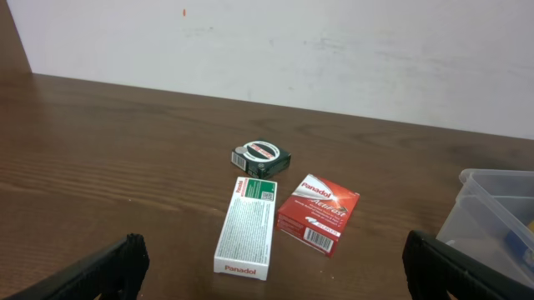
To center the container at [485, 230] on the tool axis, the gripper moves 7.7 inches right and 3.9 inches down.
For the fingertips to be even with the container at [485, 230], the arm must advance 4.6 inches.
